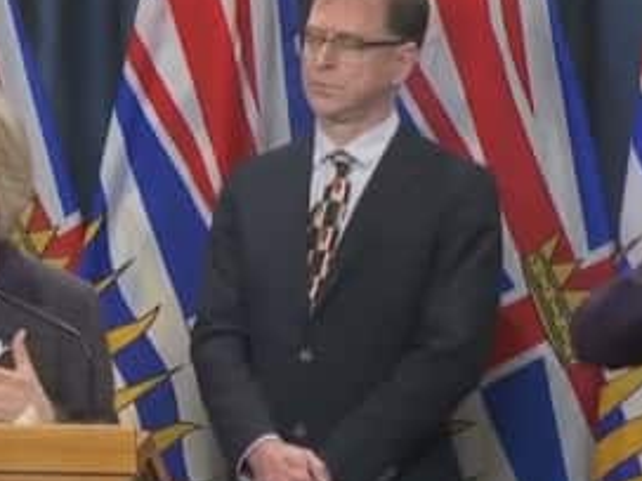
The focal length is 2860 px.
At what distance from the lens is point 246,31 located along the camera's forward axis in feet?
17.8

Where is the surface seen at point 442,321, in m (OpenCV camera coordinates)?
(0.21, 0.14, 4.93)

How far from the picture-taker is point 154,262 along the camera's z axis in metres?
5.40

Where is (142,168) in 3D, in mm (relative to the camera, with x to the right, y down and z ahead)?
(-336, -136, 5414)

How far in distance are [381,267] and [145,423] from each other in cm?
66

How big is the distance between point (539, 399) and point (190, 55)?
0.92 meters

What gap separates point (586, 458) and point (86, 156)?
1.18m

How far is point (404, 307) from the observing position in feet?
16.4

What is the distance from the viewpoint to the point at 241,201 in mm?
5066

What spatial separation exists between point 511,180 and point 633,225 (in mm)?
243

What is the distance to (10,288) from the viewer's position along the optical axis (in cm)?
425

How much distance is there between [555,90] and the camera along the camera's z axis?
5.35m

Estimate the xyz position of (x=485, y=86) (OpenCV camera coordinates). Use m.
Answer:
(0.31, -0.29, 5.32)

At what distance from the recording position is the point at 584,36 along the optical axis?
18.6ft

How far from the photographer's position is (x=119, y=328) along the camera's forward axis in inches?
213

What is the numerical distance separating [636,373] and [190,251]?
869 millimetres

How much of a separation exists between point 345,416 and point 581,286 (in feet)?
2.12

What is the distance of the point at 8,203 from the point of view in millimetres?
4287
